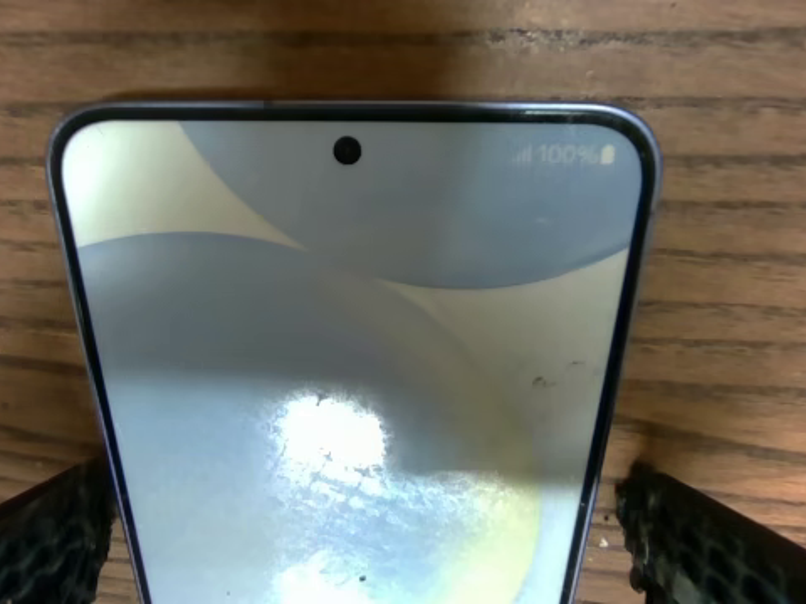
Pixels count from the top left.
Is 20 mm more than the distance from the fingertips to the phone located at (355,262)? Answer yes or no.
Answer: No
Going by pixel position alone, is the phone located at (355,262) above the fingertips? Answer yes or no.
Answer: Yes
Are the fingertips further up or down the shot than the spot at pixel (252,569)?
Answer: Up
